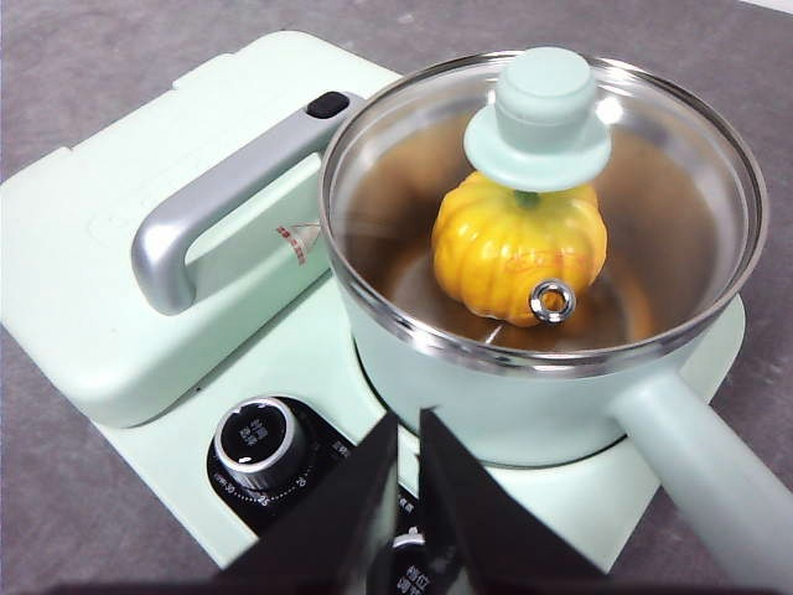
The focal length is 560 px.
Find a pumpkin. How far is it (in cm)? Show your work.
Pixel: (502, 241)
Edge pixels: (431, 240), (603, 261)
Size in pixels = √((603 - 431)² + (261 - 240)²) = 173 px
Actual size ≈ 8.0 cm
Distance from the camera = focal length · actual size / size in pixels = 560 · 8.0 / 173 = 25.9 cm
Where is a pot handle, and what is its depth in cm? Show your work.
Pixel: (727, 495)
Edge pixels: (682, 511), (756, 456)
Size in pixels = √((756 - 682)² + (511 - 456)²) = 92 px
Actual size ≈ 2.8 cm
Distance from the camera = focal length · actual size / size in pixels = 560 · 2.8 / 92 = 17.0 cm
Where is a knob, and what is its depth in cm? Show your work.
Pixel: (260, 439)
Edge pixels: (235, 406), (285, 481)
Size in pixels = √((285 - 235)² + (481 - 406)²) = 90 px
Actual size ≈ 3.7 cm
Distance from the camera = focal length · actual size / size in pixels = 560 · 3.7 / 90 = 23.0 cm
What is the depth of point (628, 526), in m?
0.219
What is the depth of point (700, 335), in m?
0.178
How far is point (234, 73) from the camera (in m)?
0.360
